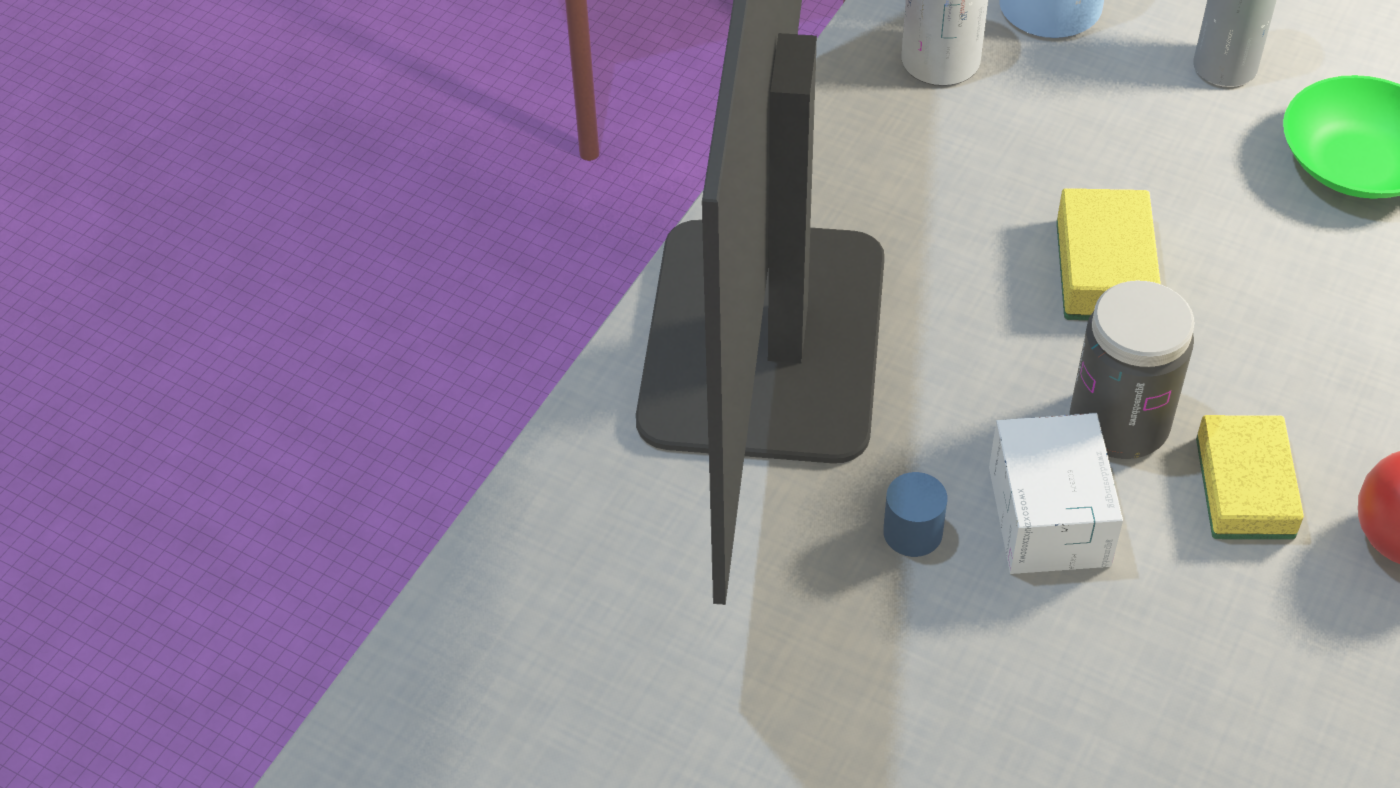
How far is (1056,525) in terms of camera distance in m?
1.341

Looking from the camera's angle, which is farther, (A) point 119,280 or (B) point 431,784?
(A) point 119,280

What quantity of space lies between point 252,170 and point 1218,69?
1549 mm

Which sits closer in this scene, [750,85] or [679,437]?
[750,85]

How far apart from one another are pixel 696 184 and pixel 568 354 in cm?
33.8

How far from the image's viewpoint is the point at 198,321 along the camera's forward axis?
8.644ft

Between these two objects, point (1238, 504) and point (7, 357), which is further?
point (7, 357)

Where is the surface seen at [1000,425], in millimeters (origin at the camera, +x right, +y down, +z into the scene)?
(206, 22, 1392)

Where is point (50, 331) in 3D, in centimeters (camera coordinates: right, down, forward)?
(-84.3, -8.1, 262.9)

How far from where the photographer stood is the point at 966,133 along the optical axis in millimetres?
1646

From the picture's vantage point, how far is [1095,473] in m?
1.365

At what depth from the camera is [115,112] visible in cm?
287.7

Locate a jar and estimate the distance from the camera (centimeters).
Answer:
(1134, 366), 136.1 centimeters

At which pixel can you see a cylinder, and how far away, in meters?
[915,514], 1.365 meters

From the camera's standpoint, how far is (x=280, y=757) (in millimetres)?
1310

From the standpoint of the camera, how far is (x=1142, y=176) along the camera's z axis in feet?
5.290

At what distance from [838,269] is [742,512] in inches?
9.05

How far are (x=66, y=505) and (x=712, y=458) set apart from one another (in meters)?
1.533

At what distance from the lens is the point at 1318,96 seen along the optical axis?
1628 millimetres
